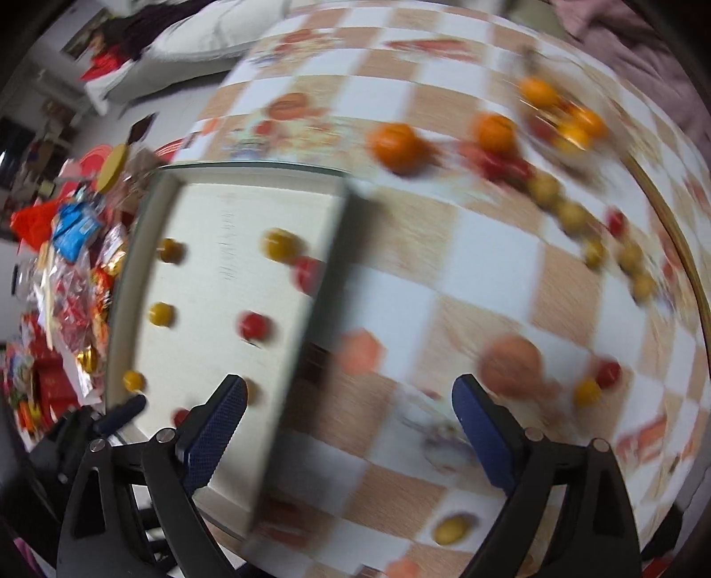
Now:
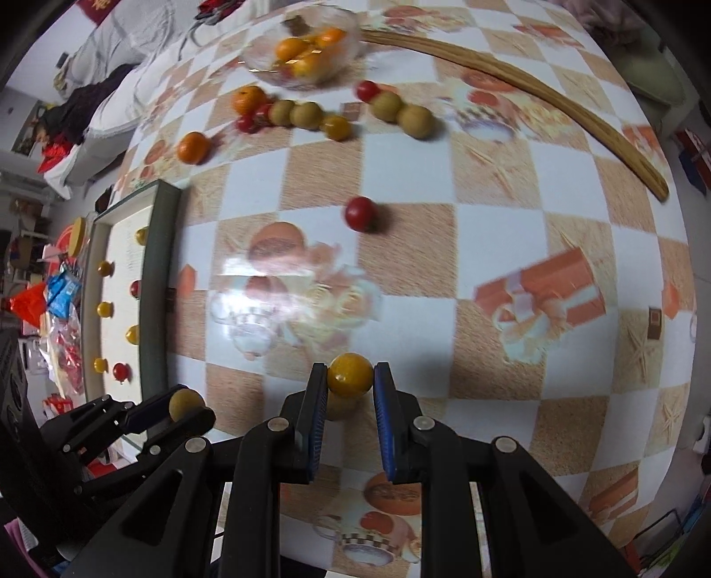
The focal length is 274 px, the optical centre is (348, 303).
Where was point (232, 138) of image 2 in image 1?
[457, 167]
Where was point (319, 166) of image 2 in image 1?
[569, 288]
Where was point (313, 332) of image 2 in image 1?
hidden
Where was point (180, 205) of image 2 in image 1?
[354, 222]
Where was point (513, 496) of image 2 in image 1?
on the gripper
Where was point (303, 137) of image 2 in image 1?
[556, 236]
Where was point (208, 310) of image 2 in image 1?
[395, 407]
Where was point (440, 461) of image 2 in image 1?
on the gripper
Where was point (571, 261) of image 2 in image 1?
[661, 423]
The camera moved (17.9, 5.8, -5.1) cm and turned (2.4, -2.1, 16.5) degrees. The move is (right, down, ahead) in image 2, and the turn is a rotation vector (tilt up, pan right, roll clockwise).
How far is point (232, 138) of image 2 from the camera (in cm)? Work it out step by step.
Same point in image 1: (457, 167)
Lens distortion: too large to triangulate
Estimated depth ~ 23.0 cm
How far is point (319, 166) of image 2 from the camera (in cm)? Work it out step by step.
Same point in image 1: (569, 288)
Lens distortion: too large to triangulate
Estimated depth ~ 19.6 cm
